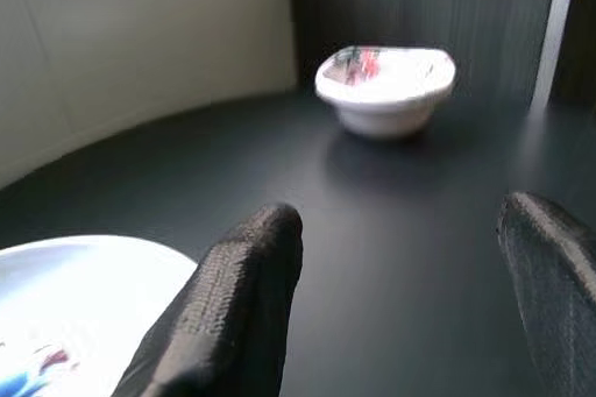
The width of the plain white bowl is 0.135 m.
